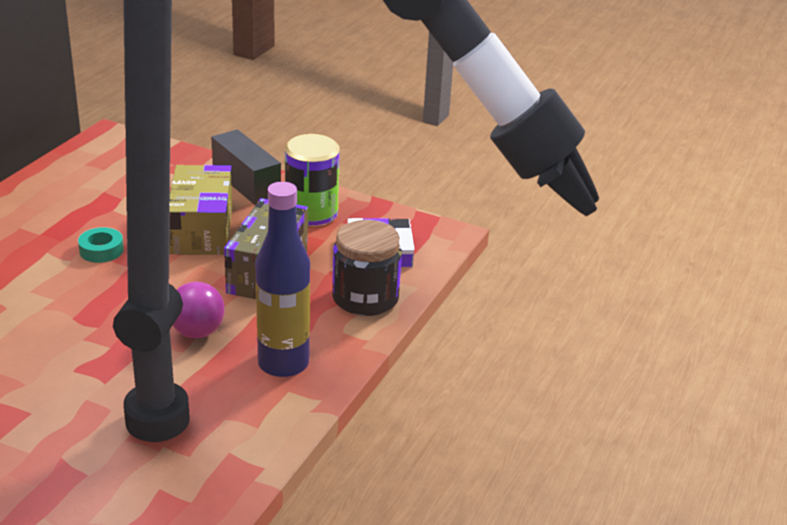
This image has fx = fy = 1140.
the depth at the jar at x=366, y=267?

1.37 m.

distance the box at x=200, y=209 and the point at x=272, y=347

Estimated: 0.28 m.

Find the distance between the bottle at x=283, y=289 and the jar at x=366, y=267.

Roughly 0.16 m.

Of the box at x=200, y=209 and the point at x=733, y=32, which sits deeper in the scene?

The point at x=733, y=32 is the farther one.

